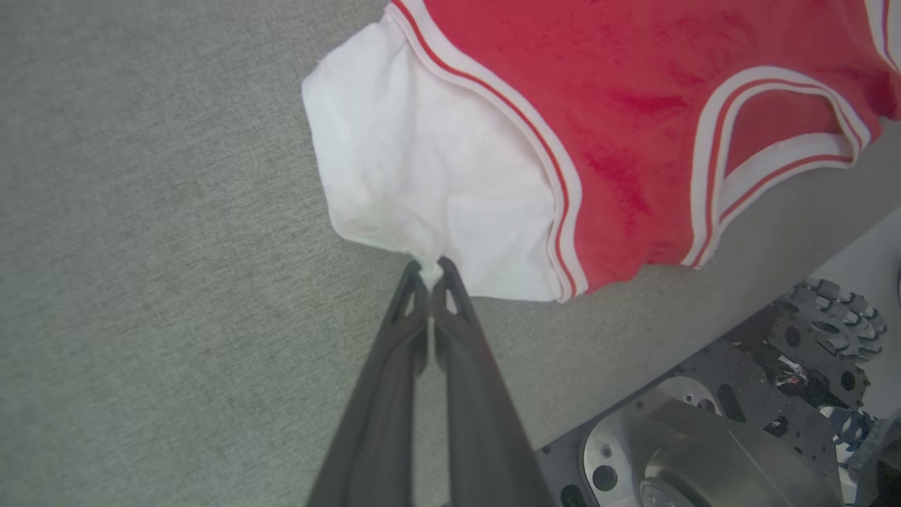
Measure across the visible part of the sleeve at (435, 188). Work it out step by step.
Physical size: about 14.5 cm
Edges: (313, 70), (552, 300)
Size in pixels = sqrt((552 - 313)^2 + (300 - 70)^2) = 332 px
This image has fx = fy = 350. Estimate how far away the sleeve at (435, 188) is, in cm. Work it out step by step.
Depth = focal length * physical size / size in pixels = 350 * 14.5 / 332 = 15.3 cm
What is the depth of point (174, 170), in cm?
14.5
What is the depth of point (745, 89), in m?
0.179
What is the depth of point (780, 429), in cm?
38.5
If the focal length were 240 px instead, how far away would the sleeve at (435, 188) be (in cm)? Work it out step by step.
Depth = focal length * physical size / size in pixels = 240 * 14.5 / 332 = 10.5 cm
